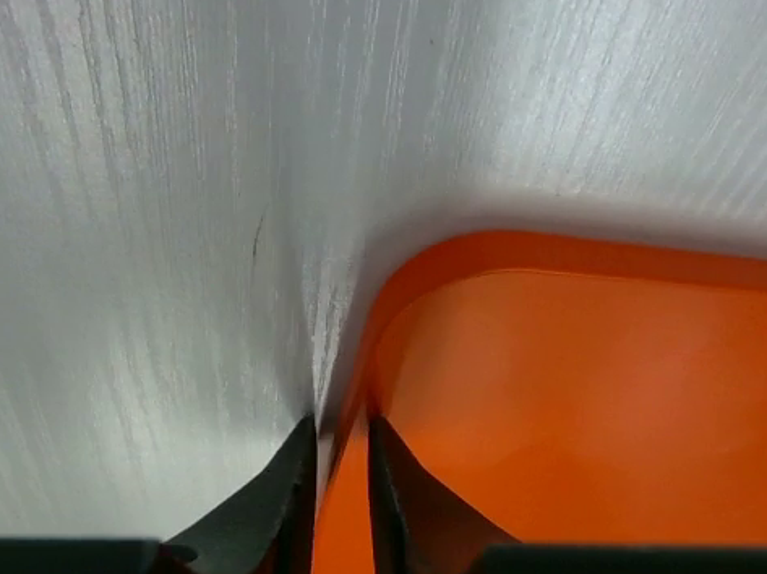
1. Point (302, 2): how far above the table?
approximately 0 centimetres
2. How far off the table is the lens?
approximately 9 centimetres
